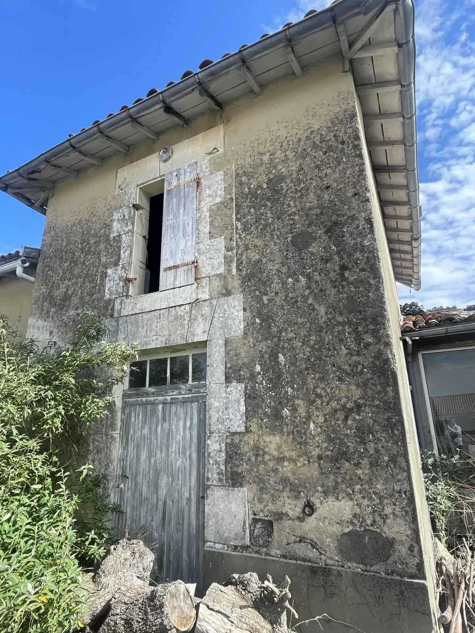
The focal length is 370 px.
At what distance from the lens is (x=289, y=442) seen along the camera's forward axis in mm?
3029

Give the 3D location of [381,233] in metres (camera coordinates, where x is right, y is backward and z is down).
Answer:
(1.65, -4.27, -0.95)

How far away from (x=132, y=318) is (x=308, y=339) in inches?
81.7

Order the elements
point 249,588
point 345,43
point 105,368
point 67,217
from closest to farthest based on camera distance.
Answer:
point 249,588, point 345,43, point 105,368, point 67,217

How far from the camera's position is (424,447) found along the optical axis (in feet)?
16.0

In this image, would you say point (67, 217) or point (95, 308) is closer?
point (95, 308)

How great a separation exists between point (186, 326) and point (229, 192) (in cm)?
150

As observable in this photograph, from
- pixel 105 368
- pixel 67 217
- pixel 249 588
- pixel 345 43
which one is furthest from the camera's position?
pixel 67 217

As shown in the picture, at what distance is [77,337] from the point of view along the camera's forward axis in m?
4.17

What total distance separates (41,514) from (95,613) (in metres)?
0.85

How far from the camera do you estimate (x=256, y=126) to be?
13.3 ft

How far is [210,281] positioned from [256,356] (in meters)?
0.97

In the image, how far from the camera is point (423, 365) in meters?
5.18

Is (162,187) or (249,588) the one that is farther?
(162,187)

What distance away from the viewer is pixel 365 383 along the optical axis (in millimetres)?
2865

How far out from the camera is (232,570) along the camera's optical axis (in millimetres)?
2977

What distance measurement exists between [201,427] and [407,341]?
2955 millimetres

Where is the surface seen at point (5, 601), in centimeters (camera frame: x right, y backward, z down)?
(-129, -208, 159)

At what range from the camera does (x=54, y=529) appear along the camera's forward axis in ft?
9.21

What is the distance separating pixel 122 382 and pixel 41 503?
1.34m

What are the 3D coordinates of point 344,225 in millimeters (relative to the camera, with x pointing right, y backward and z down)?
(940, -3266, -800)

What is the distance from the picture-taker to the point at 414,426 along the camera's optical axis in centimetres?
436
